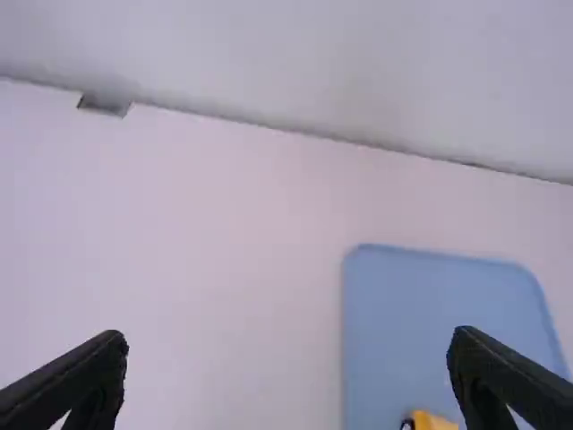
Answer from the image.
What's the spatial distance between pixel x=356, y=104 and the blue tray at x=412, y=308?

28.8 cm

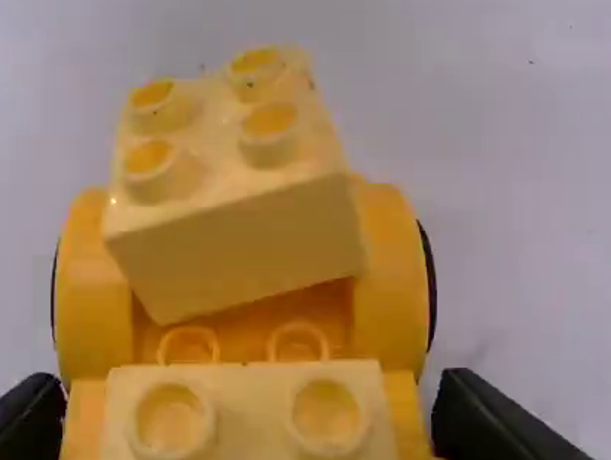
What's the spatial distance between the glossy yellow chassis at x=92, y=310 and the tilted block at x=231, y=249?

2.3 cm

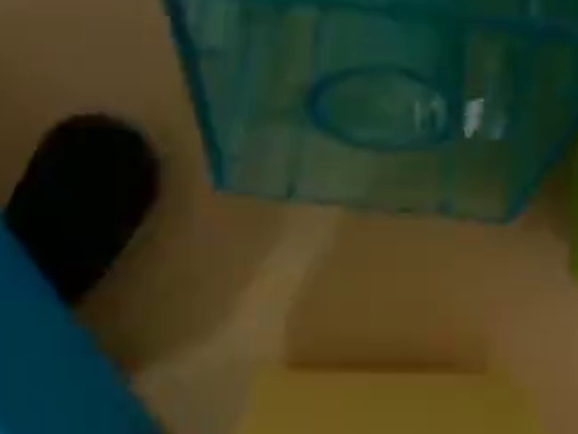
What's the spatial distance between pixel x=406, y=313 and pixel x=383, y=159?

2.3 cm

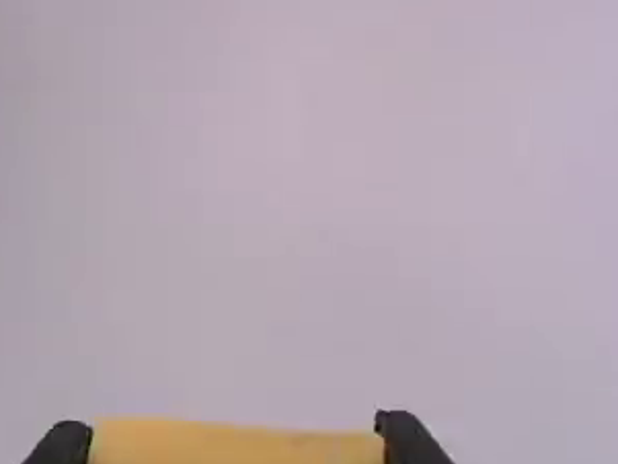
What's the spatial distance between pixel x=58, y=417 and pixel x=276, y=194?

11.6 cm

